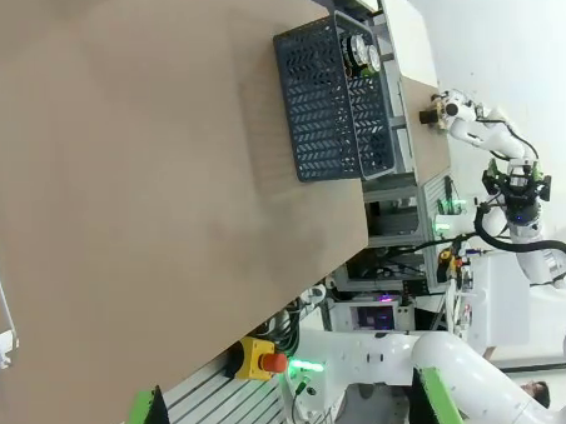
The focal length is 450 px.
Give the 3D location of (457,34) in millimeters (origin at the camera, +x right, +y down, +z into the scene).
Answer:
(1551, -1602, 3658)

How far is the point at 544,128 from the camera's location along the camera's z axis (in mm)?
3458

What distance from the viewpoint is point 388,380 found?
0.870m

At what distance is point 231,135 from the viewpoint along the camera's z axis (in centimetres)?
65.2

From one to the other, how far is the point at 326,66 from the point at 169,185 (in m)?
0.357

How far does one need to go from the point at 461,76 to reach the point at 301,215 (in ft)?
11.541

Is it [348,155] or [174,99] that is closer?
[174,99]

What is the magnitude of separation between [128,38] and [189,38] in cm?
11.4

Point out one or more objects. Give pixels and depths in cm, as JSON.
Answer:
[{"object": "basket", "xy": [313, 103], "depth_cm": 76.0}]

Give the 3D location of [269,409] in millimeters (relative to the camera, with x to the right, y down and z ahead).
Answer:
(-26, 416, 898)

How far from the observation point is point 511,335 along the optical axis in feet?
10.029

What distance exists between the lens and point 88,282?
0.419 meters

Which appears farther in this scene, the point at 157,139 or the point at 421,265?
the point at 421,265

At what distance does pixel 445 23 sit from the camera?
3.686 metres

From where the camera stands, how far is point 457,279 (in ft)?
9.137

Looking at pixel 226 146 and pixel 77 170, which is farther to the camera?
pixel 226 146

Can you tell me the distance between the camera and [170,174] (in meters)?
0.538

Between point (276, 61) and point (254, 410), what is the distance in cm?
67.3
